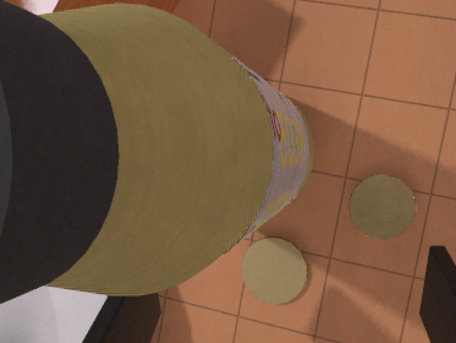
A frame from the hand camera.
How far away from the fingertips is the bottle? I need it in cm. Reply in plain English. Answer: From the fingertips, the distance to the bottle comes to 8.3cm.
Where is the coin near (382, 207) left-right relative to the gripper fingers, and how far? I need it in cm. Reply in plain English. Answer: In the left-right direction, the coin near (382, 207) is displaced from the claw by 3.1cm to the right.
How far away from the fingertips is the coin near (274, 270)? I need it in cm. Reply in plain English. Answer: The coin near (274, 270) is located 4.2cm from the end effector's fingertips.
